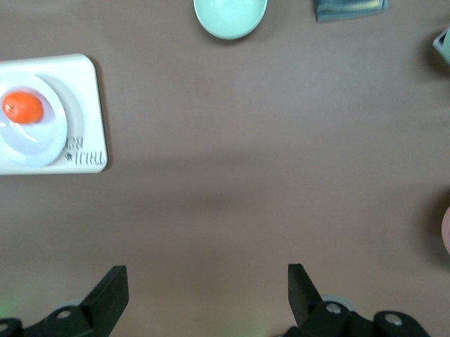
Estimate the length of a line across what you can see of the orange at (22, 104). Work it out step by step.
True size ≈ 7.0 cm
Opposite edges: (22, 91), (22, 123)
Apparent size = 123 - 91 = 32 px
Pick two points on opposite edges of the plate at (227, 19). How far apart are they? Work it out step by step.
True size ≈ 11.8 cm
Opposite edges: (199, 19), (261, 19)
Apparent size = 261 - 199 = 62 px
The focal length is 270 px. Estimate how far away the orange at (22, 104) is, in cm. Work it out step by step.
Distance from the camera = focal length × true size / apparent size = 270 × 7.0 / 32 = 59.1 cm
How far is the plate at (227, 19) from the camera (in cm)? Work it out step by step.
Distance from the camera = focal length × true size / apparent size = 270 × 11.8 / 62 = 51.4 cm
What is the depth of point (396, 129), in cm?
53.0
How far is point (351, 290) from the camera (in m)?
0.612
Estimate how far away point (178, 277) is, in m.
0.683
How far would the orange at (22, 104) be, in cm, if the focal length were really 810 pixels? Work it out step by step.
Distance from the camera = focal length × true size / apparent size = 810 × 7.0 / 32 = 177.2 cm
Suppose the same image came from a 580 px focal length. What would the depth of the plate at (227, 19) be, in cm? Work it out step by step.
Distance from the camera = focal length × true size / apparent size = 580 × 11.8 / 62 = 110.4 cm
